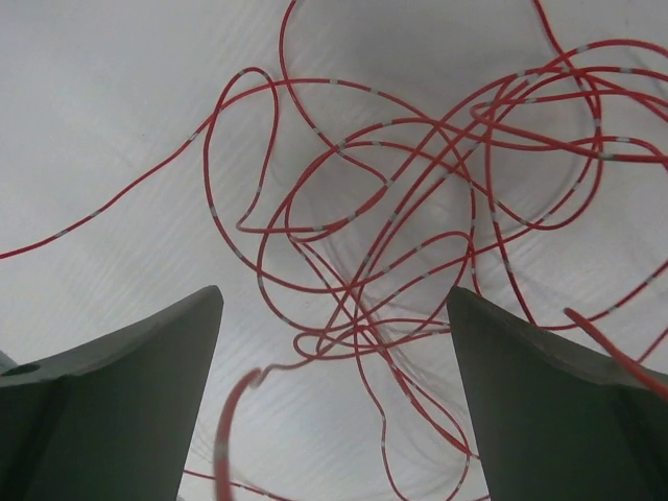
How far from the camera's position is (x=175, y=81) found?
16.4 cm

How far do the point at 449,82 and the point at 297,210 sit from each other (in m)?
0.077

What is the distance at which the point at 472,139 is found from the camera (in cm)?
15.8

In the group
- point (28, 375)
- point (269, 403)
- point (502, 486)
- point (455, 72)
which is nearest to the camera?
point (28, 375)

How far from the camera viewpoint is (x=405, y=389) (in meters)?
0.195

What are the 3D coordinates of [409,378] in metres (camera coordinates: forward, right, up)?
(0.192, 0.034, -0.059)

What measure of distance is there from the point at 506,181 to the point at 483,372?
0.264 feet

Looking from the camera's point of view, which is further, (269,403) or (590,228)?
(269,403)

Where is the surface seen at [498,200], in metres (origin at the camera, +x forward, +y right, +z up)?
(0.164, 0.064, 0.021)

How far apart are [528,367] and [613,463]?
0.027 meters

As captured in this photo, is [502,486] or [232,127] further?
[232,127]

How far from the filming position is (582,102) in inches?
5.89

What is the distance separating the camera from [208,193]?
0.177m

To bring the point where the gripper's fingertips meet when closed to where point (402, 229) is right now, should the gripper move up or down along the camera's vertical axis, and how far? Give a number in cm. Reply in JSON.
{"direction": "up", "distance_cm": 2.8}

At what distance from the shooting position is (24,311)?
210 mm

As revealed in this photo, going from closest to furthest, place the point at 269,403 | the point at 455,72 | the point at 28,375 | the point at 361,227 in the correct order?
the point at 28,375 < the point at 455,72 < the point at 361,227 < the point at 269,403

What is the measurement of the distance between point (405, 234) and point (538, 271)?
0.057 meters

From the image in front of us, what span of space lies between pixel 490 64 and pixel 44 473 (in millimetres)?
169

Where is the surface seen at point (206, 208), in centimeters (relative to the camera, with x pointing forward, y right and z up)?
(17.9, -5.8, 2.0)

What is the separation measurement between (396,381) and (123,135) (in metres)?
0.164

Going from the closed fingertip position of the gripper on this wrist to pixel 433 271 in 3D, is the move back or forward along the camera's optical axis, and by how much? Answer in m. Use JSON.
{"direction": "forward", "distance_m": 0.026}

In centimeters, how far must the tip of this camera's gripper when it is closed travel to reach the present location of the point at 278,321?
5.3

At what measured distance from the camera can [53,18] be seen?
6.36 inches

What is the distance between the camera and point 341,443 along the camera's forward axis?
0.209 metres

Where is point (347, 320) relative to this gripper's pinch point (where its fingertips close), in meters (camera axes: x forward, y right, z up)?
(0.039, 0.006, -0.013)

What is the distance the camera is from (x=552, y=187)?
159mm
